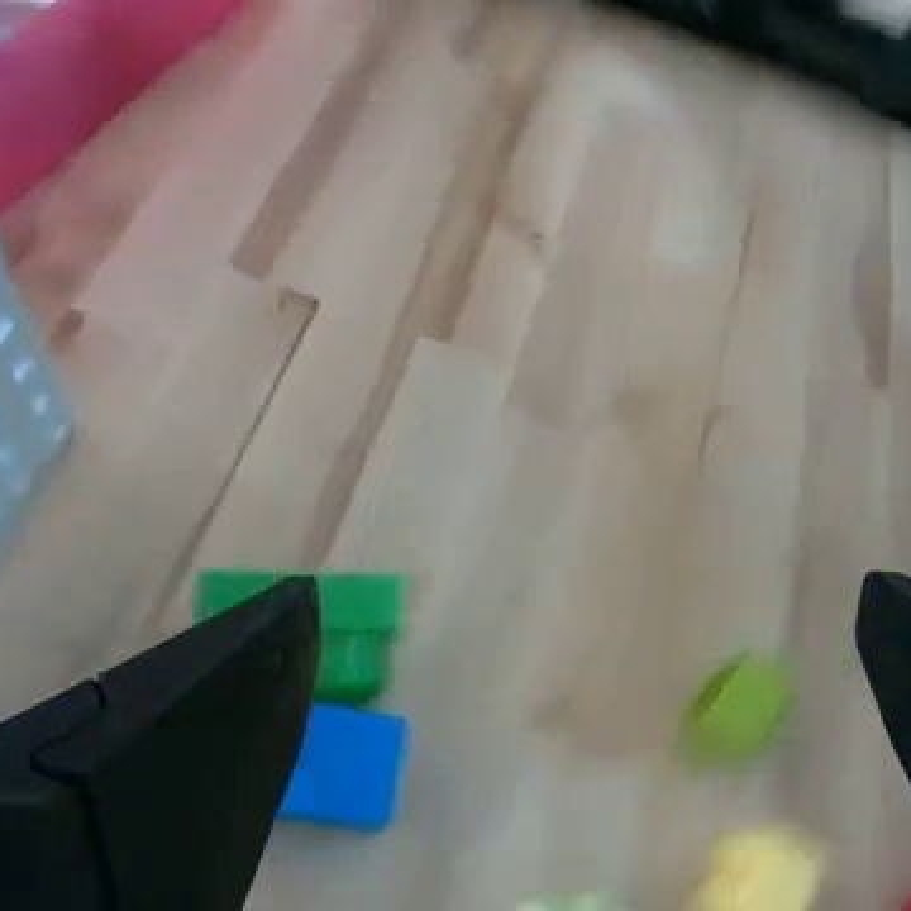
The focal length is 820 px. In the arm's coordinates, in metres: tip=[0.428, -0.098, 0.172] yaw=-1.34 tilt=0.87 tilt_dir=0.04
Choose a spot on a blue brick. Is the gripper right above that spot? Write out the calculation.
Blue brick: at (350, 760)
Going straight down, the gripper lands at: (436, 790)
Error right in the image: about -0.029 m
Error up in the image: about 0.004 m
Image right, in the arm's axes = (cos(yaw), sin(yaw)) = (cos(-1.34), sin(-1.34)) = (0.229, -0.973)
Image up, in the arm's axes = (-sin(yaw), cos(yaw)) = (0.973, 0.229)
Move = error right * image right + error up * image up = -0.029 * (0.229, -0.973) + 0.004 * (0.973, 0.229) = (-0.003, 0.029) m
Goal = tip + move = (0.428, -0.098) + (-0.003, 0.029) = (0.425, -0.069) m
Length of the move = sqrt((-0.003)^2 + 0.029^2) = 0.029 m
Lined up (within 0.02 m)? 0.029 >= 0.02, so no
